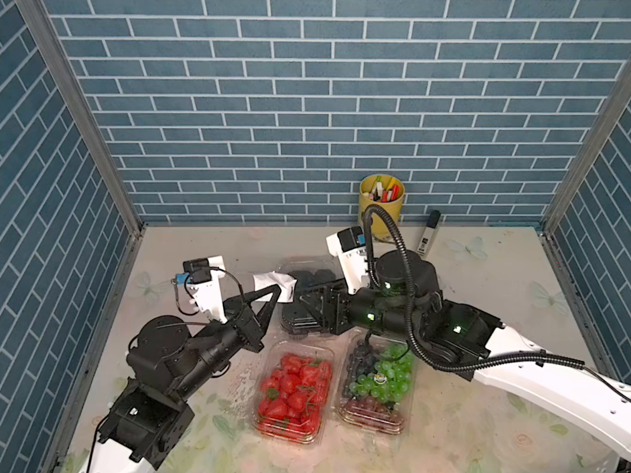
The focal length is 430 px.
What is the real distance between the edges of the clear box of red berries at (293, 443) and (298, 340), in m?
0.223
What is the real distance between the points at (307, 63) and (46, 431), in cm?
92.7
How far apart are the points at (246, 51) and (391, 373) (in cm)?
71.8
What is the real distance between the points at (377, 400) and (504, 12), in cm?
79.8
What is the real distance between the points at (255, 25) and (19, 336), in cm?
74.2
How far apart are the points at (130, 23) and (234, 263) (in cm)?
57.5
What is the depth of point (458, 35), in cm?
87.3
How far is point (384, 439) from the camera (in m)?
0.859
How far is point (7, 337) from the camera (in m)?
0.767
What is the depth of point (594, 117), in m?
1.017
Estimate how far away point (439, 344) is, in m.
0.520
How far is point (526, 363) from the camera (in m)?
0.483
